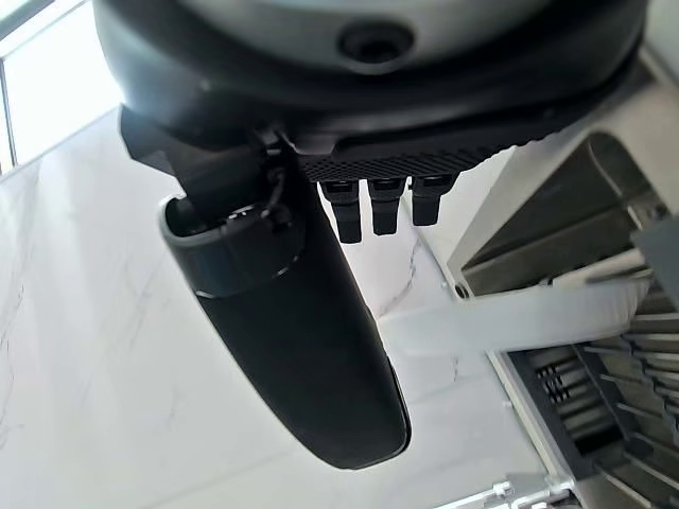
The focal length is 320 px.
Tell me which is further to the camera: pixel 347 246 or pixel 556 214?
pixel 347 246

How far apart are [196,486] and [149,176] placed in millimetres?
574

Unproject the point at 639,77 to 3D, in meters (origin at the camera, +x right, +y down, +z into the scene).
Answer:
(0.080, -0.050, 0.084)

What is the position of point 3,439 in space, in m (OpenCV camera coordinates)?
(-0.620, 0.324, 0.579)

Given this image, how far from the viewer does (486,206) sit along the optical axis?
24.0 cm

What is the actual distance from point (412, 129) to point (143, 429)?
2.202 ft

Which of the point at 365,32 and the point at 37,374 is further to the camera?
the point at 37,374

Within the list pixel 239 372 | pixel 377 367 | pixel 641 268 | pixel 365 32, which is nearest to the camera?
pixel 365 32

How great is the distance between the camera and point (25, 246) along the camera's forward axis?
2.182 ft

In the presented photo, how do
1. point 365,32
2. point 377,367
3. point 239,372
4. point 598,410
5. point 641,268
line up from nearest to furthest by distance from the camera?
point 365,32 < point 377,367 < point 641,268 < point 598,410 < point 239,372

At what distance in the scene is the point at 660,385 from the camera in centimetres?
23.8

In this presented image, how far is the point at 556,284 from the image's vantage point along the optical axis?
17.3 centimetres

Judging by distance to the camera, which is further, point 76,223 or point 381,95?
point 76,223

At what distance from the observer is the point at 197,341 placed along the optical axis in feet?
1.850

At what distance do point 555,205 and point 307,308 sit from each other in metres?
0.166

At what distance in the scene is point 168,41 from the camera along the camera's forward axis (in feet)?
0.139

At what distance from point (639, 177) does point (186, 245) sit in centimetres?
15.3

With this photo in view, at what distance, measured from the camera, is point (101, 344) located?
588 mm

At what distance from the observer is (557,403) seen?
1.094 feet

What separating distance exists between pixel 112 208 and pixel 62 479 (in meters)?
0.497

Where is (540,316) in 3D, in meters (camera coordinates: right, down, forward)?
(0.110, 0.028, 0.175)

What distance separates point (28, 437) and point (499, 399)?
2.660 feet

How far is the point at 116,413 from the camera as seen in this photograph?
0.556 meters
